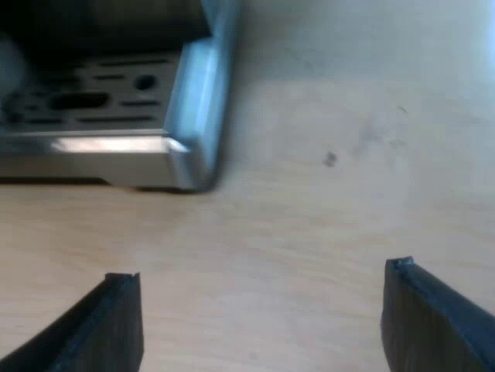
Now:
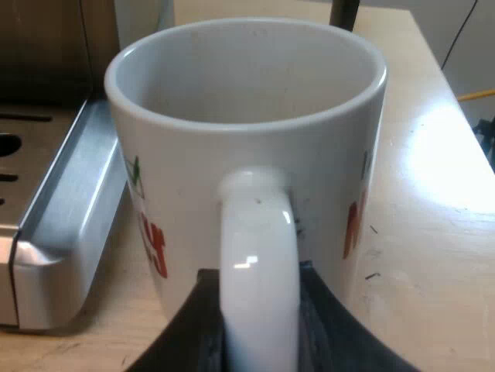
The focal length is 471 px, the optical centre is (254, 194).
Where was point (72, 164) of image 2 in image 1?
[187, 88]
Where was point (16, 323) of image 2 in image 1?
[173, 186]
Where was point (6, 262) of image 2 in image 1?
[162, 152]
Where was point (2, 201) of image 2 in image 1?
[150, 117]
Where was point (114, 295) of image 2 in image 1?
[226, 168]
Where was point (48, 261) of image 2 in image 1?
[184, 149]
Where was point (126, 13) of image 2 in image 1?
out of view
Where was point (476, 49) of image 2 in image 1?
out of view
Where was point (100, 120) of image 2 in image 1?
[199, 53]
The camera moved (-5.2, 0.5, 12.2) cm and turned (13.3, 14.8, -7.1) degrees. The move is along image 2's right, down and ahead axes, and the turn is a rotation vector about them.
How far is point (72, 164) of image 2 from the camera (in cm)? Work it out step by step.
Match in image 1: (187, 88)
Lens distortion: small
Without the rotation = (187, 88) rotated by (-13.3, -14.8, 7.1) degrees = (67, 180)
Disparity in y = 180 - 164 = 16 px
Pixels from centre = 180 - 194 = -14 px
Depth = (focal length × move down - pixels from centre × move ahead) / disparity = (471 × 0.5 - (-14) × 12.2) / 16 = (235.5 - (-170.8)) / 16 = 406.3 / 16 = 25.4 cm
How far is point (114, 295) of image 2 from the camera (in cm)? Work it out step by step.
Match in image 1: (226, 168)
Lens distortion: small
Without the rotation = (226, 168) rotated by (-13.3, -14.8, 7.1) degrees = (94, 269)
Disparity in y = 269 - 295 = -26 px
Pixels from centre = 269 - 194 = 75 px
Depth = (focal length × move down - pixels from centre × move ahead) / disparity = (471 × 0.5 - 75 × 12.2) / (-26) = (235.5 - 915) / (-26) = -679.5 / (-26) = 26.1 cm
